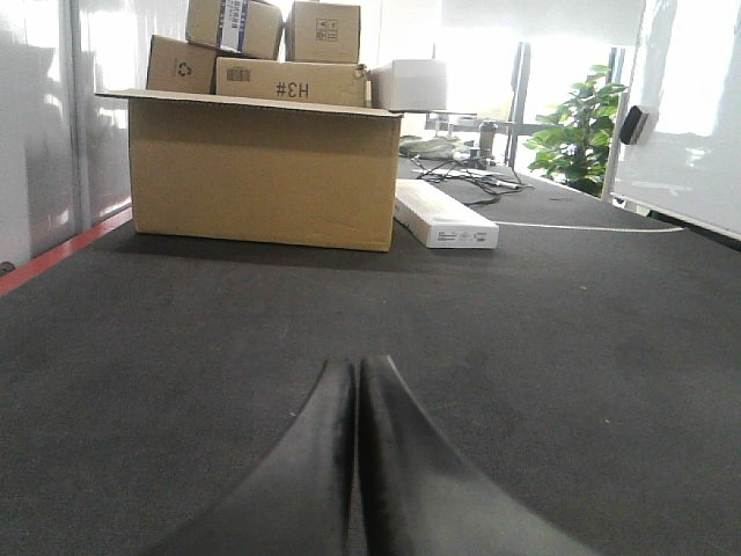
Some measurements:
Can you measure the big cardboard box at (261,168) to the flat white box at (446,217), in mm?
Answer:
Close to 378 mm.
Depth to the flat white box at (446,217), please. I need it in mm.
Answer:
About 1118 mm from the camera.
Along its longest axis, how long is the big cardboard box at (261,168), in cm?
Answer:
Roughly 44.3 cm.
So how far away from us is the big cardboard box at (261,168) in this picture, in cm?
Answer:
Approximately 95.7 cm.
